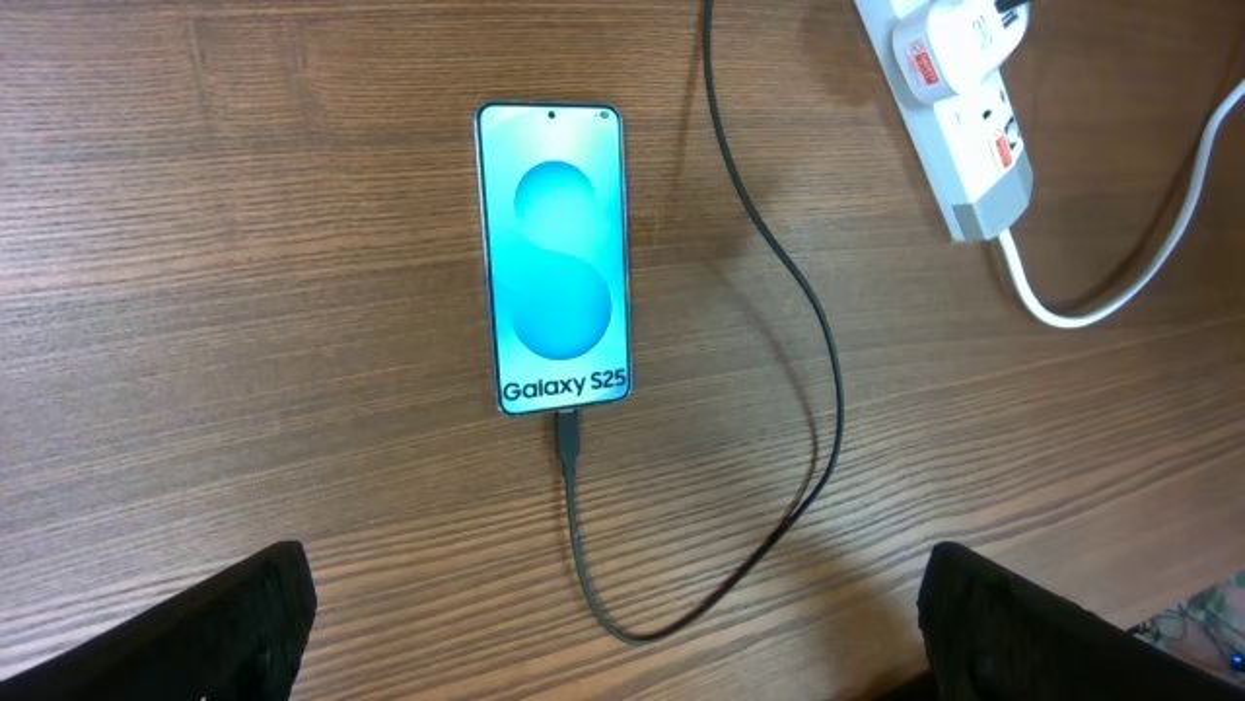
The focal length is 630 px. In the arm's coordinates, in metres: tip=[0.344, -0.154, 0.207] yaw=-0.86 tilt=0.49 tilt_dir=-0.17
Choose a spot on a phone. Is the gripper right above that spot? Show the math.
Phone: pixel (547, 145)
Where the gripper would land: (444, 355)
Error right in the image ≈ 0.048 m
Error up in the image ≈ 0.097 m
Image right, in the arm's axes = (cos(yaw), sin(yaw)) = (cos(-0.86), sin(-0.86)) = (0.652, -0.758)
Image up, in the arm's axes = (-sin(yaw), cos(yaw)) = (0.758, 0.652)
Move = error right × image right + error up × image up = 0.048 × (0.652, -0.758) + 0.097 × (0.758, 0.652) = (0.105, 0.027) m
Target = tip + move = (0.344, -0.154) + (0.105, 0.027) = (0.449, -0.127) m
Length of the move = √(0.105² + 0.027²) = 0.108 m
Lined up (within 0.02 m)? 0.108 ≥ 0.02, so no
